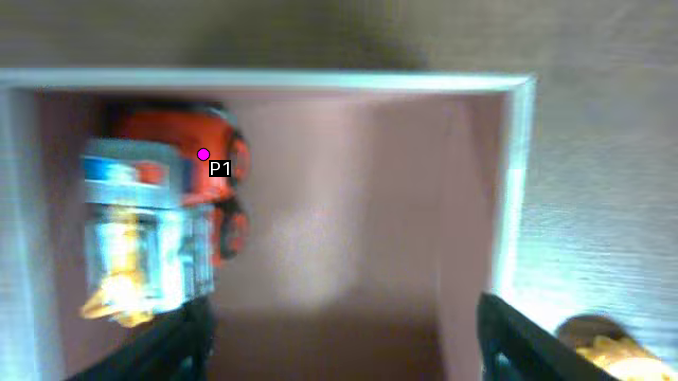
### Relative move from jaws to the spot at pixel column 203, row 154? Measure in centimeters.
Left: 6.9 cm, up: 1.4 cm, forward: 9.7 cm

